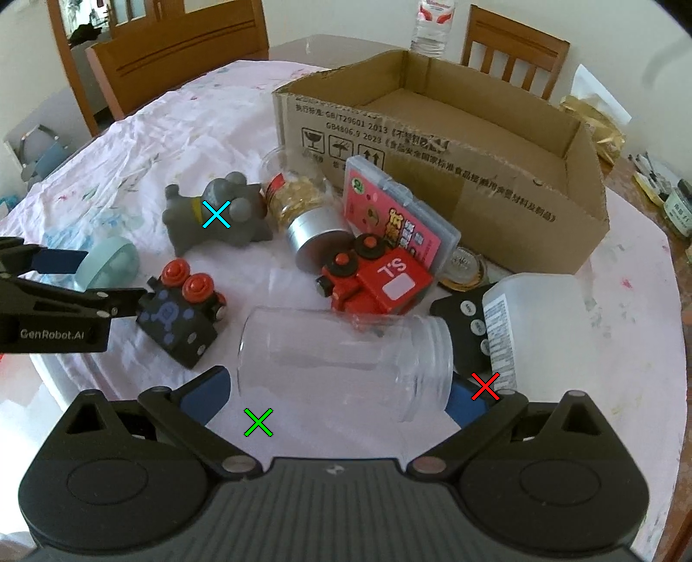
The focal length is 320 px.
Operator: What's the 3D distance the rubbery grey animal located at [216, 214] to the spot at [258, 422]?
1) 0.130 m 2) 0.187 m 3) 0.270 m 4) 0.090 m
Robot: 1
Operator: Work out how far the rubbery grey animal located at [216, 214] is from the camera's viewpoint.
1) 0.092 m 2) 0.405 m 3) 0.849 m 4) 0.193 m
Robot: 4
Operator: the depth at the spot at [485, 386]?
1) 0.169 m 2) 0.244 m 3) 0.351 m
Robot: 1
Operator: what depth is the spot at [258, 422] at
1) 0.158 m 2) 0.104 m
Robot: 1
